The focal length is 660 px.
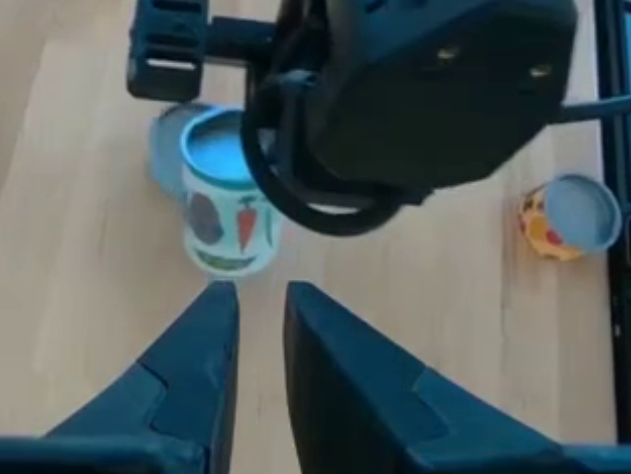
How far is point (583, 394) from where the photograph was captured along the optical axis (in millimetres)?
537

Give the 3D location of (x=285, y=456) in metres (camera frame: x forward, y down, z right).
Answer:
(0.443, 0.145, -0.022)

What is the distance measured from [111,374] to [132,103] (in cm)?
19.8

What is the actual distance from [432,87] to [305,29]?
3.85 inches

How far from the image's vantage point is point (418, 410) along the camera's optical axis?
68mm

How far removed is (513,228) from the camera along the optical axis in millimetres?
556

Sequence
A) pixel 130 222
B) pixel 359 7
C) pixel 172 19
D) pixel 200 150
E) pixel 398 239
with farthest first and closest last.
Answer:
pixel 398 239, pixel 130 222, pixel 200 150, pixel 172 19, pixel 359 7

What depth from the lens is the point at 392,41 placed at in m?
0.16

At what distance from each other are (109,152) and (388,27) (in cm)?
33.8

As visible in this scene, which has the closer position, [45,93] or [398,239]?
[45,93]

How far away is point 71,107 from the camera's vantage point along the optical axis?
455 millimetres

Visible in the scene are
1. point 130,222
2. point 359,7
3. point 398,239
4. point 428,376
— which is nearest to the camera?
point 428,376

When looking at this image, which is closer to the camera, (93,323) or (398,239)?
(93,323)

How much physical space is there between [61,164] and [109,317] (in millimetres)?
115

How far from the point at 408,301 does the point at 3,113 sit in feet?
1.07

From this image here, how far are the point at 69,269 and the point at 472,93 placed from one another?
33.0 cm

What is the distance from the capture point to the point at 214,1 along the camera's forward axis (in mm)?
520

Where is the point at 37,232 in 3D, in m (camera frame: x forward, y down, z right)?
(0.422, -0.002, -0.190)

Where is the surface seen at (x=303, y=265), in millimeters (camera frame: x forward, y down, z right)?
(485, 20, -11)

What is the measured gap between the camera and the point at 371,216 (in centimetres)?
25.8

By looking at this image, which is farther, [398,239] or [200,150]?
[398,239]

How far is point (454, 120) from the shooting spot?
0.597ft

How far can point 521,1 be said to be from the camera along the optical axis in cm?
15.0
